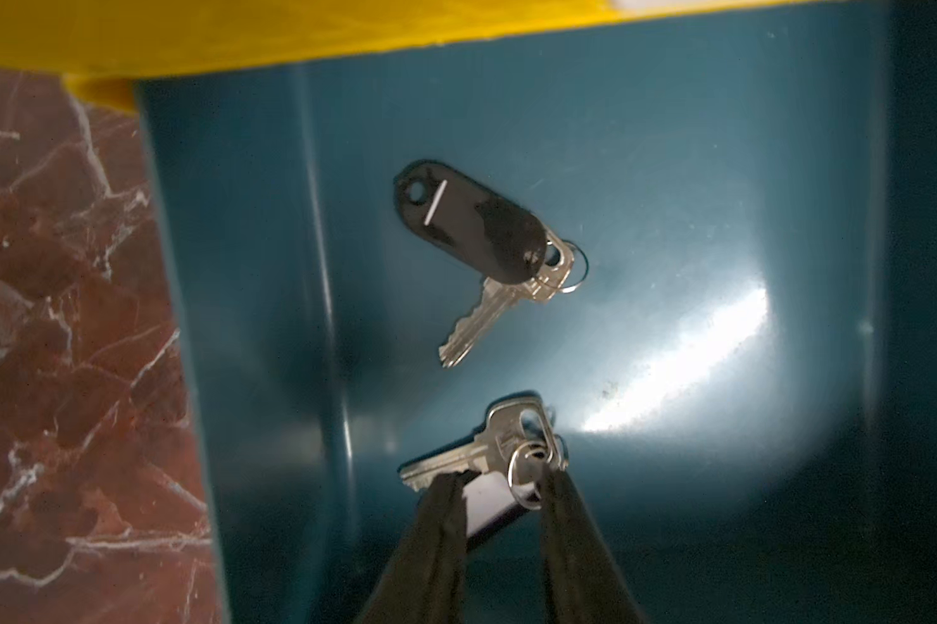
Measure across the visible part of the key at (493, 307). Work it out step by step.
Real size ≈ 5.3 cm
Opposite edges: (438, 351), (571, 246)
Size in the image = √((571 − 438)² + (351 − 246)²) = 169 px
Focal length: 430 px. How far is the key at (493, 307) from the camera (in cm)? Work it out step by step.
Depth = focal length × real size / size in the image = 430 × 5.3 / 169 = 13.5 cm
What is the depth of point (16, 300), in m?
0.217
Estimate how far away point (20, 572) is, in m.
0.222
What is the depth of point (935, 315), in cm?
11.7
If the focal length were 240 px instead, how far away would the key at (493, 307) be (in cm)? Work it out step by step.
Depth = focal length × real size / size in the image = 240 × 5.3 / 169 = 7.5 cm
